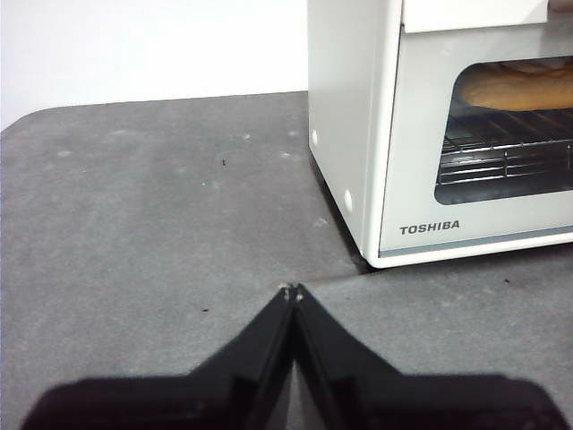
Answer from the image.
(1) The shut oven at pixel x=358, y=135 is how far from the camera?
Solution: Roughly 25.2 centimeters.
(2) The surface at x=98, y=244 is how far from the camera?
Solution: Roughly 35.0 centimeters.
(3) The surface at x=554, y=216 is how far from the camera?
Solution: Roughly 27.6 centimeters.
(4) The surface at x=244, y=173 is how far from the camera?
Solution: Roughly 45.1 centimeters.
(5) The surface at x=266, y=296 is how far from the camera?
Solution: Roughly 29.1 centimeters.
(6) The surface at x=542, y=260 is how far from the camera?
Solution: Roughly 31.3 centimeters.
